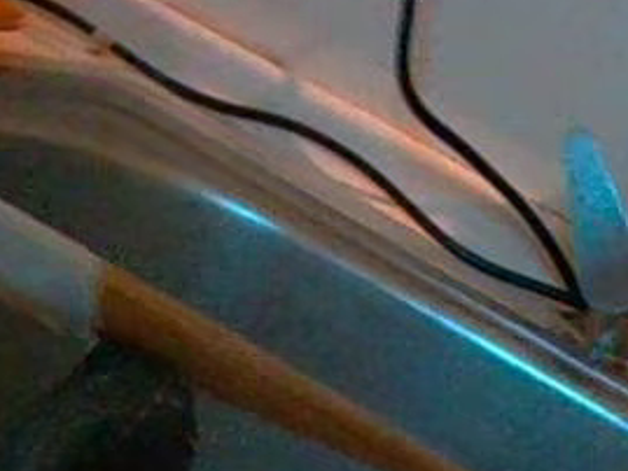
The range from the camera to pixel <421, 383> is 37.1 centimetres.
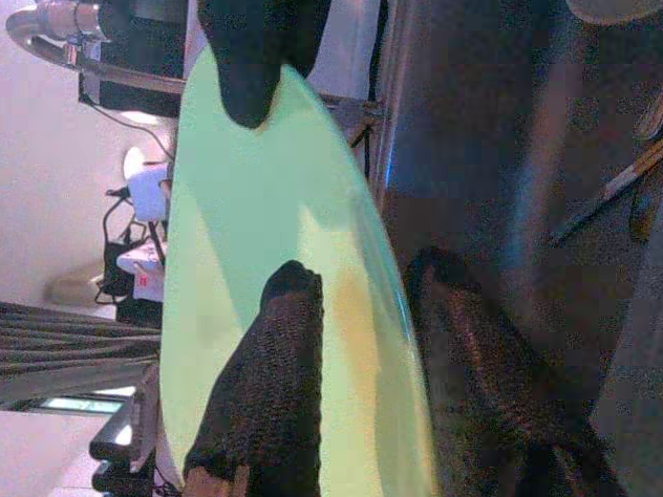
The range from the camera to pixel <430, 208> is 45.7 centimetres.
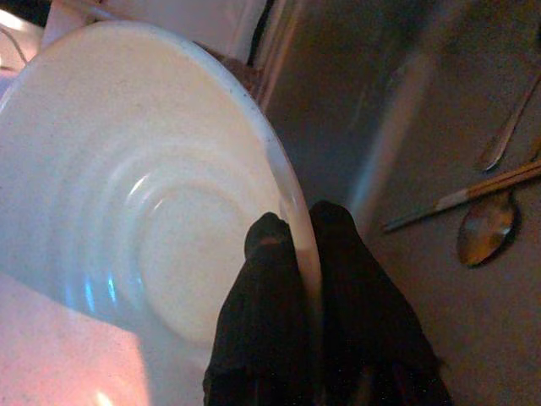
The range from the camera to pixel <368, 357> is 5.6 centimetres.
